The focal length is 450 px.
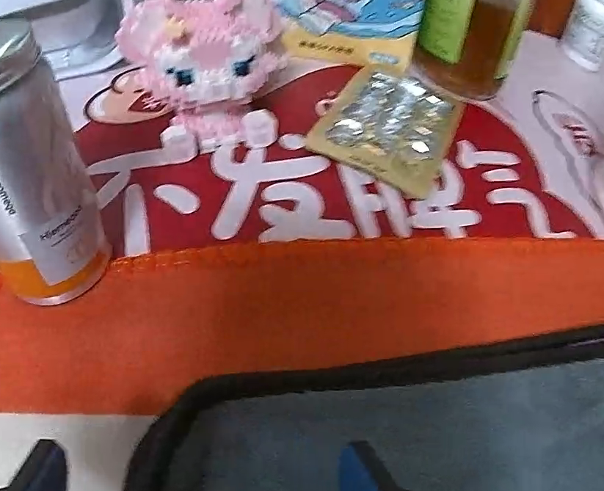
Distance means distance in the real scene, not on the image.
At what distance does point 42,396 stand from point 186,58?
16.2 cm

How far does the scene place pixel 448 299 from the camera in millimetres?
200

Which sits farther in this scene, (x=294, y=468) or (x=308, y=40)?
(x=308, y=40)

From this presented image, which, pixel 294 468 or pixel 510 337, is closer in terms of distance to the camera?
pixel 294 468

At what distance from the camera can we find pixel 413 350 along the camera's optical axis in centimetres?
18.2

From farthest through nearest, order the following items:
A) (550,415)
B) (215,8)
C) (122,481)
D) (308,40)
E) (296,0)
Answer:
(308,40) > (296,0) > (215,8) > (550,415) > (122,481)

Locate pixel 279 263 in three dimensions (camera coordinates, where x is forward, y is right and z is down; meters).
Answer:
(0.199, -0.010, 0.008)

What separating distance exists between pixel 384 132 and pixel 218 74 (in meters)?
0.10

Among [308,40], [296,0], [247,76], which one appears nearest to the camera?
[247,76]

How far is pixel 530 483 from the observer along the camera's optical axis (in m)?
0.14

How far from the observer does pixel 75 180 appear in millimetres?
148

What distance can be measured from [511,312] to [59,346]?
206 mm

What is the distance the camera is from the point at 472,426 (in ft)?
0.51

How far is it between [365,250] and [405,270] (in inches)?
0.82

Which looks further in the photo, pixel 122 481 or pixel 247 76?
pixel 247 76

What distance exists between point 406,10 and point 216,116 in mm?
154

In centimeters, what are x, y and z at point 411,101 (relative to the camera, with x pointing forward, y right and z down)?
(28.1, 7.4, -9.5)

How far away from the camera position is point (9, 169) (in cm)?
12.2

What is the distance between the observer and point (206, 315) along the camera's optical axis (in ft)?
0.59

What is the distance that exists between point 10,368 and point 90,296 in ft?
0.15

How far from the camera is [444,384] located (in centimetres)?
16.4

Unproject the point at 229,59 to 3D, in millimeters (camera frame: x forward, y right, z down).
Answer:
(202, -30, -90)

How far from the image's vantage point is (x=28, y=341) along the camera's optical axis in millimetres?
161
